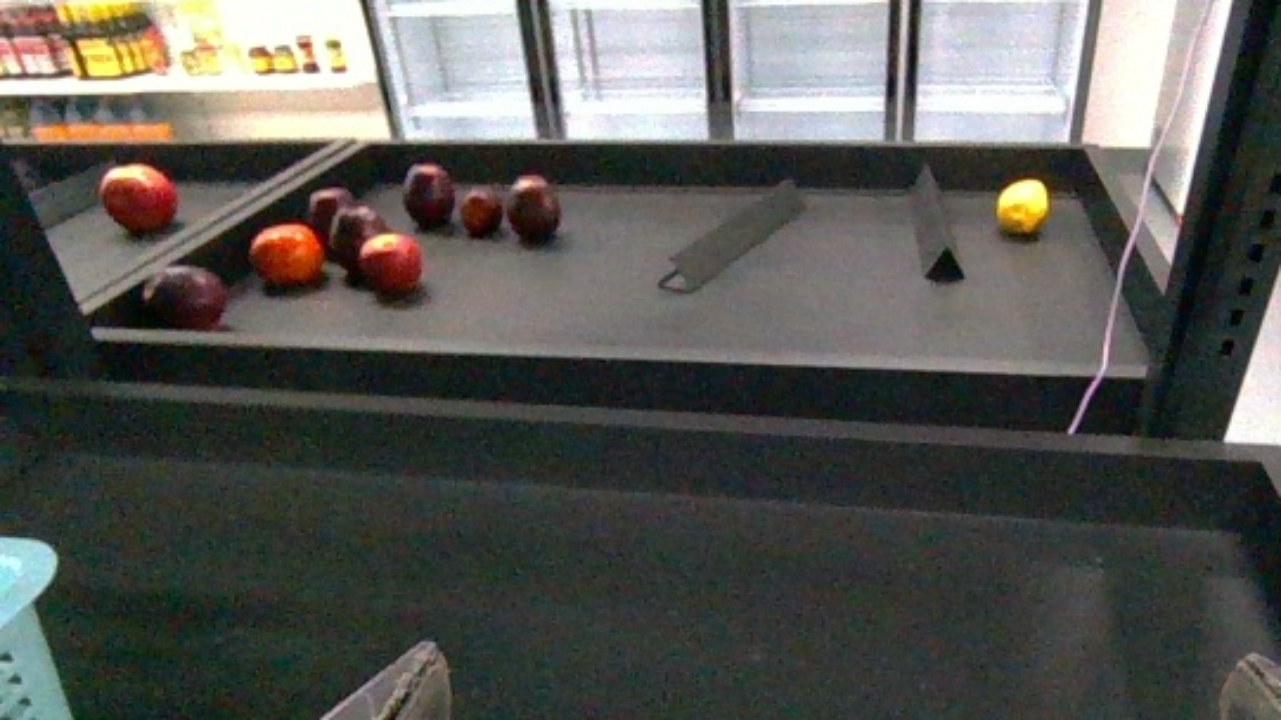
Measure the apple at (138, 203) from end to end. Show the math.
Actual size ≈ 10.3 cm
Edge pixels: (138, 164), (138, 233)
Apparent size = 233 - 164 = 69 px
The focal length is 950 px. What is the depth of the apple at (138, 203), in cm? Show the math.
Depth = focal length × actual size / apparent size = 950 × 10.3 / 69 = 141.8 cm
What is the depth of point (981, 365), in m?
0.86
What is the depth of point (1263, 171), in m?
0.64
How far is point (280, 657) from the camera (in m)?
0.67
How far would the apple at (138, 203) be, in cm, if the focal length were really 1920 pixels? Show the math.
Depth = focal length × actual size / apparent size = 1920 × 10.3 / 69 = 286.6 cm
